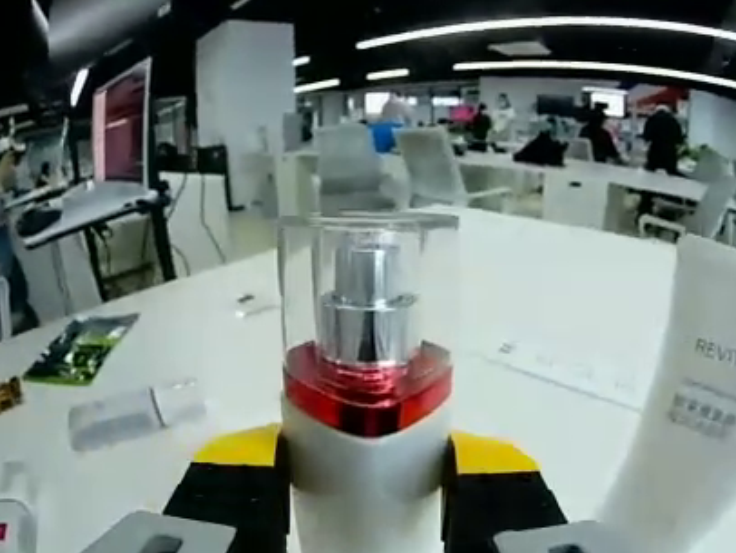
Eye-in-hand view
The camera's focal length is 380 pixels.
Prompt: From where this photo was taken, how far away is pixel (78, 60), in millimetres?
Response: 537mm

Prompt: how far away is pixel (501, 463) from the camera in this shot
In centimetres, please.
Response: 8.3cm

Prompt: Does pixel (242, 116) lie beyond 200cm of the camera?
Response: Yes

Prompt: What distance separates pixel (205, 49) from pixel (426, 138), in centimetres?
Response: 395.4cm

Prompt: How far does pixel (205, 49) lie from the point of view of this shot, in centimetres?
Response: 398.4cm

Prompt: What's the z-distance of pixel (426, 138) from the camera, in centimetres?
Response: 175.4cm

